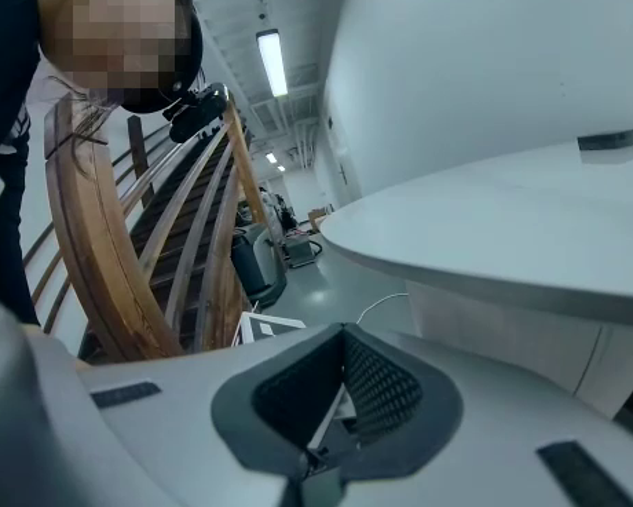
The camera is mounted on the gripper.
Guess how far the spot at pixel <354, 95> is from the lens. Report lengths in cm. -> 150.8 centimetres
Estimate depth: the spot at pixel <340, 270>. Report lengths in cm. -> 211.9 centimetres
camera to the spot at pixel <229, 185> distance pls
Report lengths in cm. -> 197.8 centimetres
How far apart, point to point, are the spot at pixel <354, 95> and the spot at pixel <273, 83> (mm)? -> 1210 millimetres
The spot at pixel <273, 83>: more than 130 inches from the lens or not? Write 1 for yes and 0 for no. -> 0
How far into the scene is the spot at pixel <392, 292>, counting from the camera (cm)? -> 143.3 centimetres
